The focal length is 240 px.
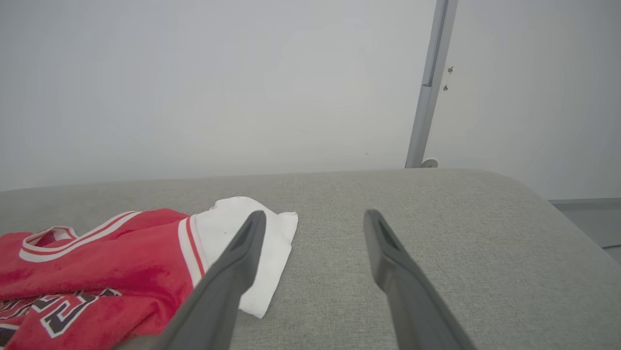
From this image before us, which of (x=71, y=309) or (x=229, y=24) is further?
(x=229, y=24)

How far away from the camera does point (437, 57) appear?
503 mm

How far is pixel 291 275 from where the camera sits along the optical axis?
0.805ft

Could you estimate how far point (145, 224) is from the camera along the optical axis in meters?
0.262

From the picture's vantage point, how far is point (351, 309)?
0.216 metres

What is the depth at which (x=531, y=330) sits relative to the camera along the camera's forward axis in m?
0.195

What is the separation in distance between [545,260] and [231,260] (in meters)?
0.336

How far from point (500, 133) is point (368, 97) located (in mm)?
371

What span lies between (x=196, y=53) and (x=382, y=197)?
1.434 feet

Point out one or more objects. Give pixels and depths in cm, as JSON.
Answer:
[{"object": "slim metal post", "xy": [429, 82], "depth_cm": 53.1}, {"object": "garment", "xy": [93, 259], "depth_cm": 22.0}, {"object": "grey cushion", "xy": [436, 254], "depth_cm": 26.3}]

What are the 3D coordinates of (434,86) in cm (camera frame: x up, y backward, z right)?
(19.7, -53.6, 27.4)

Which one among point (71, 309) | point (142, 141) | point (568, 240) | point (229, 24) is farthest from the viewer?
point (142, 141)

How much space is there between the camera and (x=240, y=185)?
392 millimetres

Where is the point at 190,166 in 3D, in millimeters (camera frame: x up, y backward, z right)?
(20, -593, -294)

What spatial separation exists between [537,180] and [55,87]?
1.233 m

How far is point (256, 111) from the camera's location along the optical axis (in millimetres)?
531

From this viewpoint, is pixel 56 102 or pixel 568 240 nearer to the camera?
pixel 568 240

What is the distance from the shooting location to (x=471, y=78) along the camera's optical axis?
0.538 m
